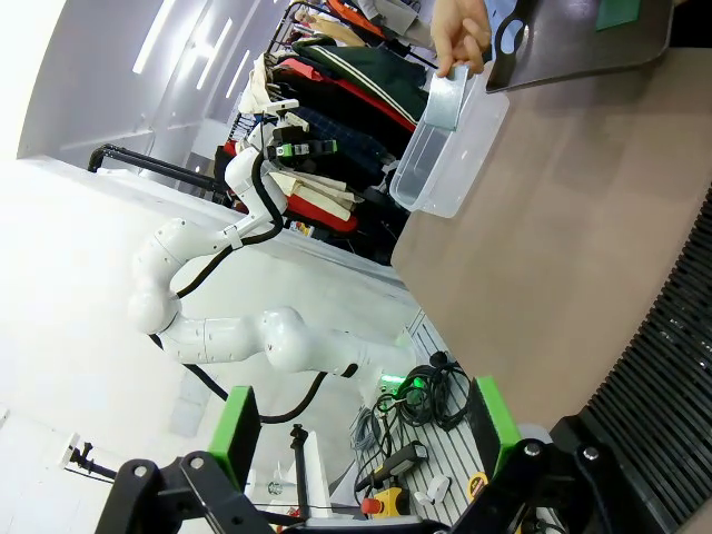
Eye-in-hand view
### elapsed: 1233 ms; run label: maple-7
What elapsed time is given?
1233 ms

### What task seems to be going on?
Handling a small flat item at a clear bin

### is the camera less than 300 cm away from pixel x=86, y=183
Yes

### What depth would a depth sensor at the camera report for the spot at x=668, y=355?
29 cm

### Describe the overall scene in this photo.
The view is tilted sideways and shows a workspace with a brown tabletop, a white robot arm and a person's hand near a clear plastic container. Many clothes hang in the background near pale walls. Black gripper parts with green pads are visible at the bottom edge.

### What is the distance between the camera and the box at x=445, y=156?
74 cm

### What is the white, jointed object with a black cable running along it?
It is a robot arm.

